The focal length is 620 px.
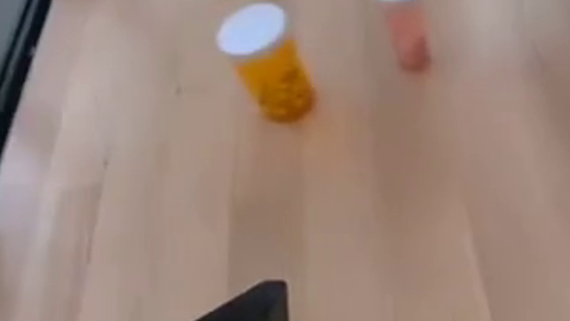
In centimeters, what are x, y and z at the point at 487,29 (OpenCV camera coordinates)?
(13.8, -8.9, 41.0)

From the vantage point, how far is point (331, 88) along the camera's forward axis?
1.395 feet

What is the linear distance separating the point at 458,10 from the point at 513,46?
5.6cm

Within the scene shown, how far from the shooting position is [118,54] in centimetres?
53.0

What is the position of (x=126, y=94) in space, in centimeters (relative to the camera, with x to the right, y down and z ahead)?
(-11.5, -4.8, 49.5)

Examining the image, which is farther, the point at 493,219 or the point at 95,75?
the point at 95,75

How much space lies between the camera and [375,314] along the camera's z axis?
0.313 meters

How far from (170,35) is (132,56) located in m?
0.034

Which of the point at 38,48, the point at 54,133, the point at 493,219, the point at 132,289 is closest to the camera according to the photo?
the point at 493,219

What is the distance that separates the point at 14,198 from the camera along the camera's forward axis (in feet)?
1.524

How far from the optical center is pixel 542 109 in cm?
35.5

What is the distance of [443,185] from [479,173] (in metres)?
0.022

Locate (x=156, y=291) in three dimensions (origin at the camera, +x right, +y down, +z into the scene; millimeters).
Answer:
(-72, 77, 372)

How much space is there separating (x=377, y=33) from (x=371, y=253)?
18.0 cm

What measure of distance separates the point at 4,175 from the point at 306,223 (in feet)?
0.801

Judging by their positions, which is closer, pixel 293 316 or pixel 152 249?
pixel 293 316

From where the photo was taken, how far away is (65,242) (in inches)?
16.58

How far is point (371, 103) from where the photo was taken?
40.5cm

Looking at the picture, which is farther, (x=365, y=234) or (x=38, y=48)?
(x=38, y=48)

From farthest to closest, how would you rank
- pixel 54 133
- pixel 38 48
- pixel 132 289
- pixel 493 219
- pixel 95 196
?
pixel 38 48, pixel 54 133, pixel 95 196, pixel 132 289, pixel 493 219

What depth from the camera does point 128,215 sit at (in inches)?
16.45

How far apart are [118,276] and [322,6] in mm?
245

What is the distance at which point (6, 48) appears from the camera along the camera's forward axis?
0.585m
